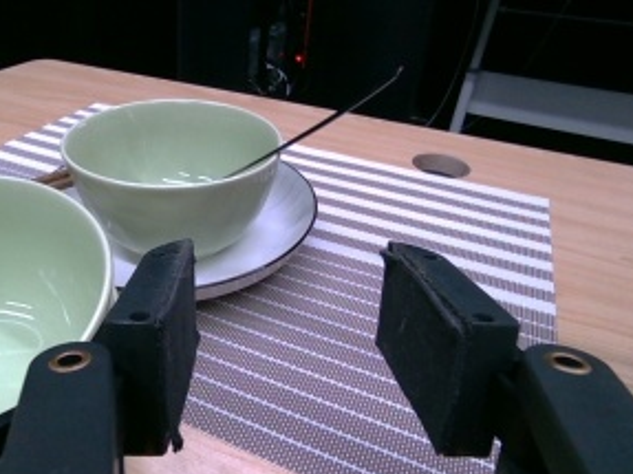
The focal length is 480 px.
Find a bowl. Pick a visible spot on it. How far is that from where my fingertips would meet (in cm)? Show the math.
Where the fingertips would meet: pixel (287, 292), depth ≈ 11.2 cm
Bowl: pixel (153, 153), depth ≈ 32.1 cm
Forward = object depth − fingertip depth = 32.1 − 11.2 = 20.9 cm
Right of the fingertips ≈ -7.3 cm
Down from the fingertips ≈ -8.1 cm
Total distance = √(forward² + right² + down²) = √(20.9² + (-7.3)² + (-8.1)²) = 23.6 cm
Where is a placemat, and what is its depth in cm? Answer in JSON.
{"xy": [294, 393], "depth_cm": 22.1}
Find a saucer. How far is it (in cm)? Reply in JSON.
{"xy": [287, 206], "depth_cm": 32.2}
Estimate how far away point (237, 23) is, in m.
1.462
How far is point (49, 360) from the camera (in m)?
0.068
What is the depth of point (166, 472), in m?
0.189
